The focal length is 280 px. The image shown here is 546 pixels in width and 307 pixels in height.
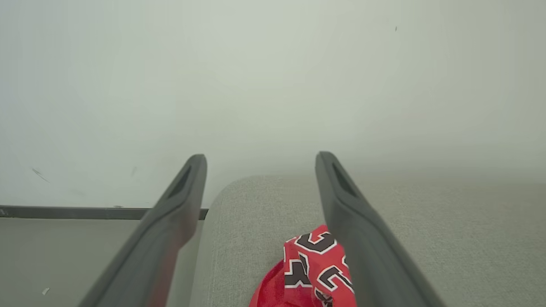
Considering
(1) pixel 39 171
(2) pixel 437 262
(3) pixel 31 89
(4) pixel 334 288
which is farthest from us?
(1) pixel 39 171

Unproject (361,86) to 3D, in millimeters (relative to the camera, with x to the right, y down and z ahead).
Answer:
(193, -147, 627)

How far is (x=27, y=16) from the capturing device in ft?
1.54

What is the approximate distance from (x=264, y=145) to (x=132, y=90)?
332 mm

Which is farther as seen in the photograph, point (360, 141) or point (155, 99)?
point (360, 141)

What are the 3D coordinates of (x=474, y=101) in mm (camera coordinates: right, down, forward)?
(468, -122, 678)

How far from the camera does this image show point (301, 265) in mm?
270

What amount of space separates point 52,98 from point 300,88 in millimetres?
553

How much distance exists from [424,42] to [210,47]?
0.43m

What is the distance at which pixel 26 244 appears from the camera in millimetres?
678

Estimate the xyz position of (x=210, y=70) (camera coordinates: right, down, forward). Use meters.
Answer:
(-0.132, -0.175, 0.573)

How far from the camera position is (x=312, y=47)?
56.6 centimetres

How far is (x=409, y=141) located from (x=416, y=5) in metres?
0.32

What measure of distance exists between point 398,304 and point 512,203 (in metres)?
0.56

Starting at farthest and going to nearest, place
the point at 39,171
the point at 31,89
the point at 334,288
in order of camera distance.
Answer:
the point at 39,171 > the point at 31,89 > the point at 334,288

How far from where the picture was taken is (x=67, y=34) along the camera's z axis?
0.50 metres

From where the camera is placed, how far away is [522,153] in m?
0.79

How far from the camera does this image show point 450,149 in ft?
2.48

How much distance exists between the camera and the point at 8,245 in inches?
26.14

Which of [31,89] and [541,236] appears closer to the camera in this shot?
[541,236]

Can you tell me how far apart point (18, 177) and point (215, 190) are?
533 millimetres

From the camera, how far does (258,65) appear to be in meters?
0.58
